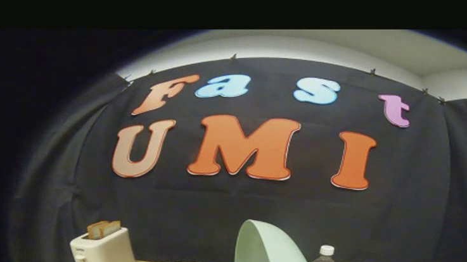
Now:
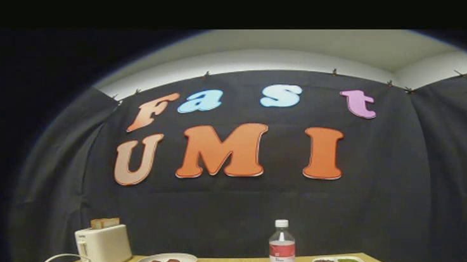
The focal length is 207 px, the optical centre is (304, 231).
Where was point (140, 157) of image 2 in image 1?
[146, 145]
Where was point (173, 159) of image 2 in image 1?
[186, 152]
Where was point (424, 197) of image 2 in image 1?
[438, 214]
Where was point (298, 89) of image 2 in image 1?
[336, 86]
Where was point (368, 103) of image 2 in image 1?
[403, 111]
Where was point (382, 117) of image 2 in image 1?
[414, 127]
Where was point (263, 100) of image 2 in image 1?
[297, 94]
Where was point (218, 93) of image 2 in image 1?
[246, 79]
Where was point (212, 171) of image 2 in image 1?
[232, 170]
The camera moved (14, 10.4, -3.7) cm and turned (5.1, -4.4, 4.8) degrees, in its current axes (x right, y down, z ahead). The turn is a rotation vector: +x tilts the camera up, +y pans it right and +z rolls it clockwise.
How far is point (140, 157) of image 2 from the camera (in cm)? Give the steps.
In image 1: (146, 145)
Lens distortion: too large to triangulate
Depth by eye ≈ 62.5 cm
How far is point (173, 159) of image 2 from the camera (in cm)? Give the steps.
In image 1: (186, 152)
Lens distortion: too large to triangulate
Depth by eye ≈ 65.8 cm
